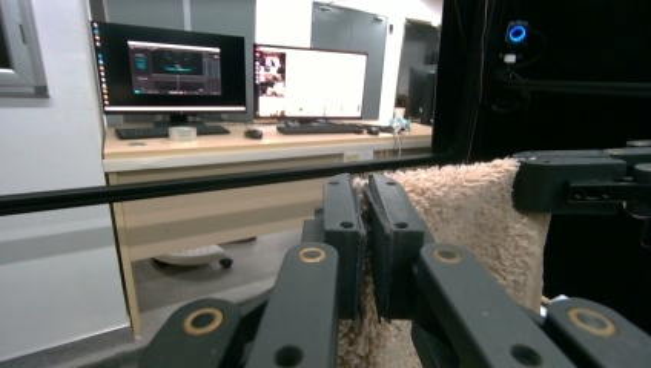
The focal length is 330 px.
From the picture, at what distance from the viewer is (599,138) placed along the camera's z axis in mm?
1162

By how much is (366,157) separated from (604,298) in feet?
3.458

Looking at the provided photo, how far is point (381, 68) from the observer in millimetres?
5056

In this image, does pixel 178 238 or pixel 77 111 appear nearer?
pixel 77 111

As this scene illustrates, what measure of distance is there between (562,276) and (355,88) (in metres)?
1.290

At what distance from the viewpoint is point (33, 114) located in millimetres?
923

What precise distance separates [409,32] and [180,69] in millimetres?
4603

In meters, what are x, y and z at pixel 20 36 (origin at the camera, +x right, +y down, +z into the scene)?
(-0.790, -0.385, 0.860)

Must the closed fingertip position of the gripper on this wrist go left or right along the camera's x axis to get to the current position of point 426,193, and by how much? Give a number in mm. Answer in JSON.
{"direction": "right", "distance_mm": 30}

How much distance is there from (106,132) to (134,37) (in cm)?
40.1

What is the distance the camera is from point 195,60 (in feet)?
4.819

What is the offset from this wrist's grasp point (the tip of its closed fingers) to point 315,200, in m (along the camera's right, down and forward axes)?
(-0.058, 0.066, 1.449)

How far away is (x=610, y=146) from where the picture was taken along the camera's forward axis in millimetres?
1139

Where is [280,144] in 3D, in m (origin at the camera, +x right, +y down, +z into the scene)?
(-0.187, -0.162, 1.368)

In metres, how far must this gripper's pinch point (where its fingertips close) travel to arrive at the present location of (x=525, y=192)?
0.089

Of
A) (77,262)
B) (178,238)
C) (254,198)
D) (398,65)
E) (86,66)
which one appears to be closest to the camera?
(86,66)

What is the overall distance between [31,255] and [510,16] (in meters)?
1.920

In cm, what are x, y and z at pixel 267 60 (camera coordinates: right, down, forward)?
(-27.9, -59.5, 159.8)

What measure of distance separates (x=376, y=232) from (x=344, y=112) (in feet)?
5.920

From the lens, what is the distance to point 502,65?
1373mm

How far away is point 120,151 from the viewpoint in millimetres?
1085

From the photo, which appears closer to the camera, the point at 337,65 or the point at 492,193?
the point at 492,193

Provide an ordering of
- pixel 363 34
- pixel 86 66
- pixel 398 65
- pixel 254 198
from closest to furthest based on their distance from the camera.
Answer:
pixel 86 66 < pixel 254 198 < pixel 363 34 < pixel 398 65

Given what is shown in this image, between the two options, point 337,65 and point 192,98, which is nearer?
point 192,98

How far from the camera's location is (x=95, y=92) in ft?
4.003

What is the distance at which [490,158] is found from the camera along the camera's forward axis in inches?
59.89

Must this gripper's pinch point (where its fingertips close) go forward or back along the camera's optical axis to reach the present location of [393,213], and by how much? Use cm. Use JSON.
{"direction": "back", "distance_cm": 2.8}
